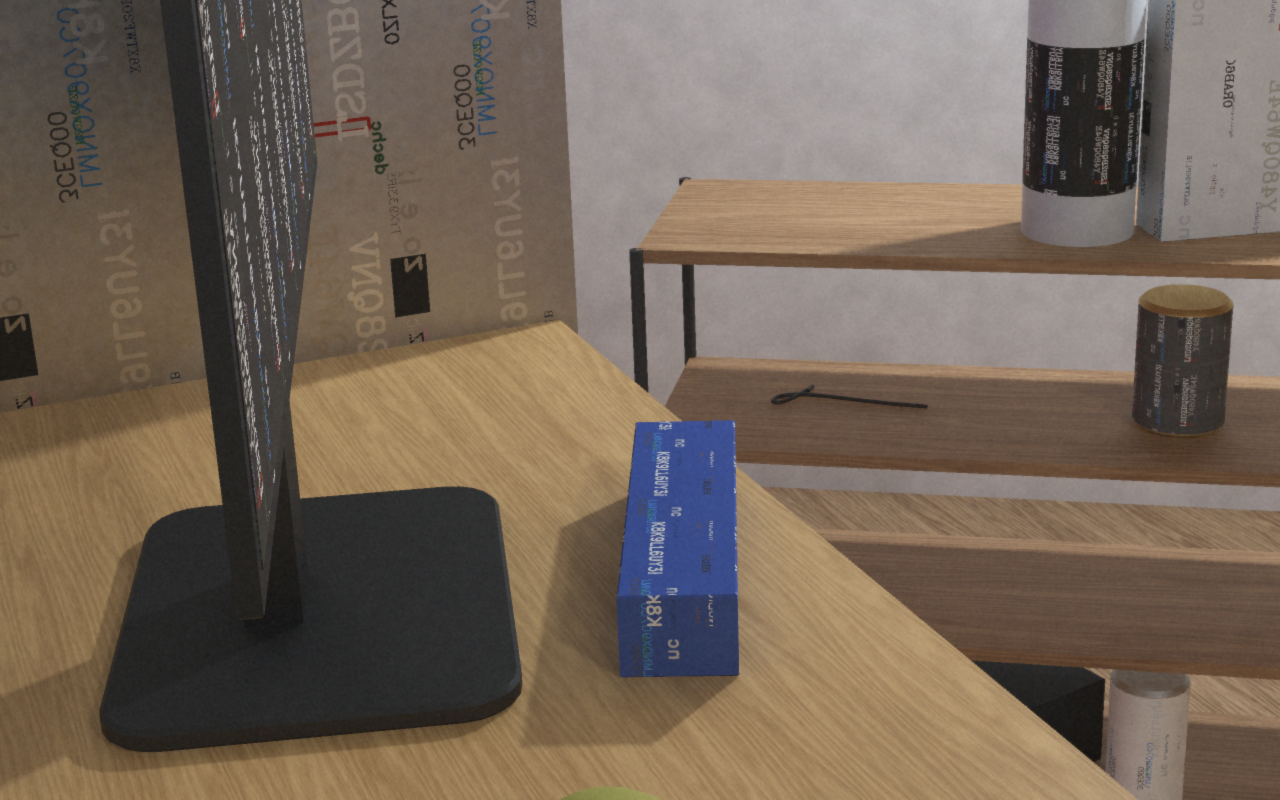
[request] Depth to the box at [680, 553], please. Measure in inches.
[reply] 33.2
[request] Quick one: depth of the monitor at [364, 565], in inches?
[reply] 35.8
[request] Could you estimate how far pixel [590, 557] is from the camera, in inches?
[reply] 36.6
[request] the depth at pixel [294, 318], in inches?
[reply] 31.7
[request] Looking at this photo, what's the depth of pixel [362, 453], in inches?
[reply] 41.7
